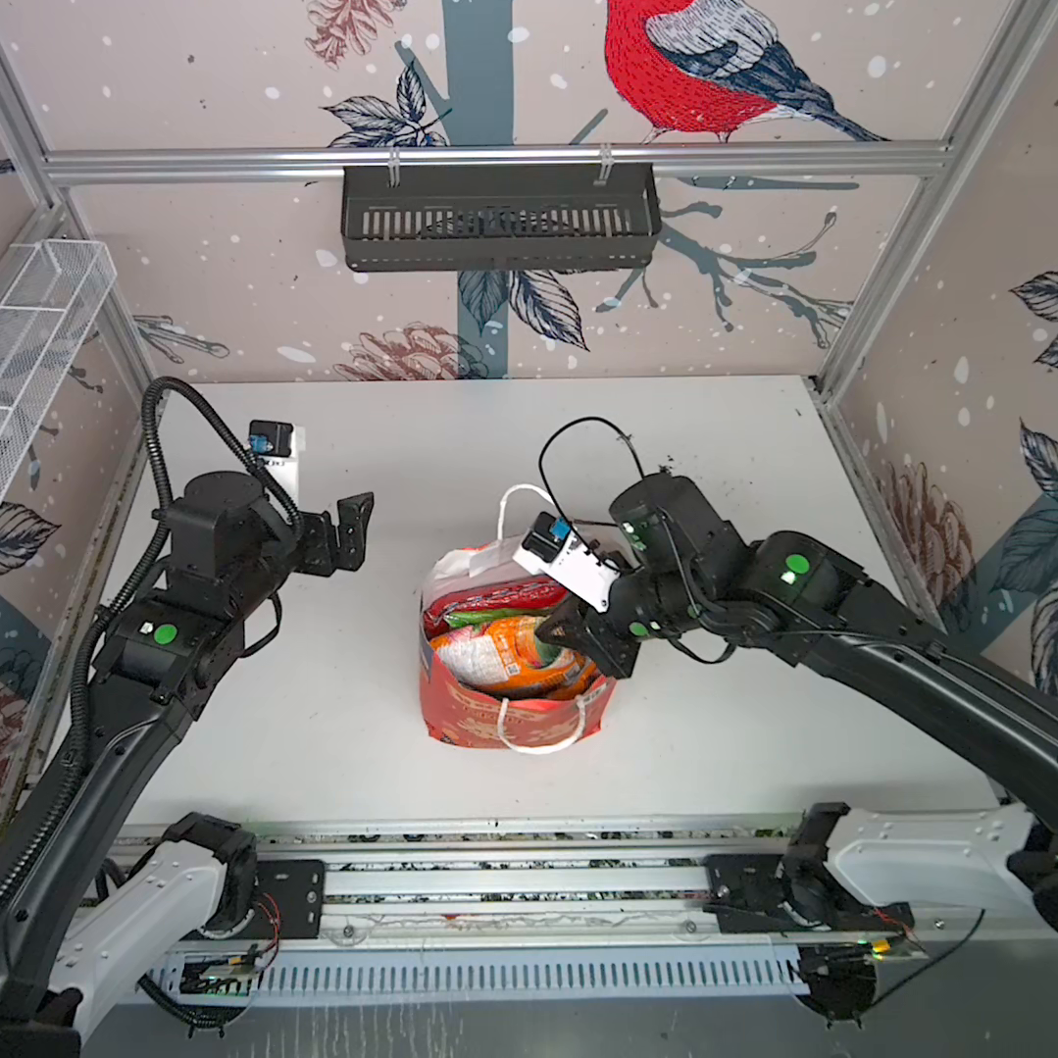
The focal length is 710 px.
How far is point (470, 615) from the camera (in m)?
0.753
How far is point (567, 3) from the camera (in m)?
0.842
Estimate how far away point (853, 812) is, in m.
0.658
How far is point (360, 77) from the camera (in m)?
0.892
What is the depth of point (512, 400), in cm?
121.6
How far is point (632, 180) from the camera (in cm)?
94.6
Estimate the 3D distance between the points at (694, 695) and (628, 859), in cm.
21.2
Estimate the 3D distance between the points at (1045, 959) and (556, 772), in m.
0.536
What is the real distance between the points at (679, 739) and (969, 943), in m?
0.316
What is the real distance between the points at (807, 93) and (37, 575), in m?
1.194
